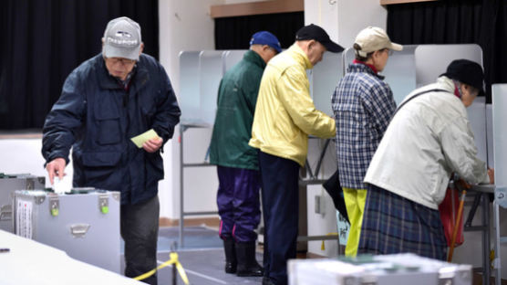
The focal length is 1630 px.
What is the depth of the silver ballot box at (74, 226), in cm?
487.5
